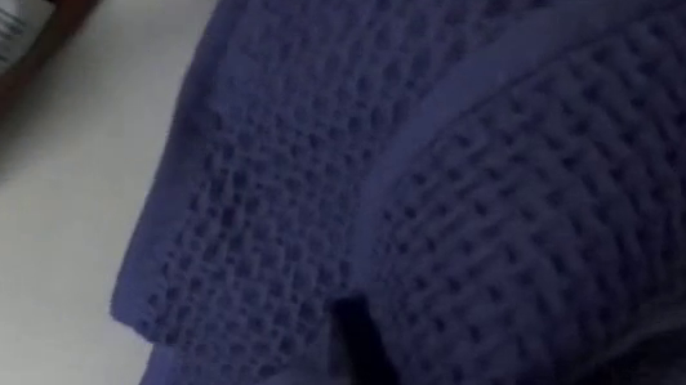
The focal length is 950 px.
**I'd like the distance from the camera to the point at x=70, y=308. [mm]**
263 millimeters

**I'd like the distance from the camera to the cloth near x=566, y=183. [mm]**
137 millimeters

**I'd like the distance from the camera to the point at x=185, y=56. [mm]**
237 millimeters

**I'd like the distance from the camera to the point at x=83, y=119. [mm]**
242 millimeters

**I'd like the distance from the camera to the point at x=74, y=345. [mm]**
268 millimeters

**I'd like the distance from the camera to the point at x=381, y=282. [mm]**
147 millimeters

